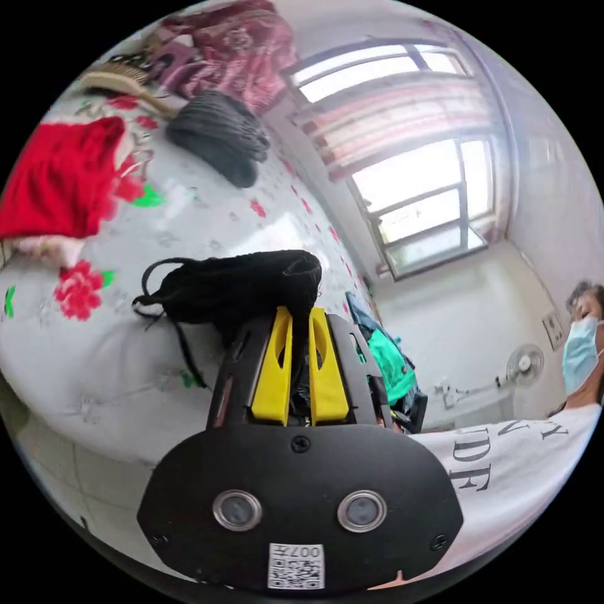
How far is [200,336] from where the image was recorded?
0.734ft

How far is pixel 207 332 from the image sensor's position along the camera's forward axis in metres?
0.24

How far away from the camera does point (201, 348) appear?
220mm
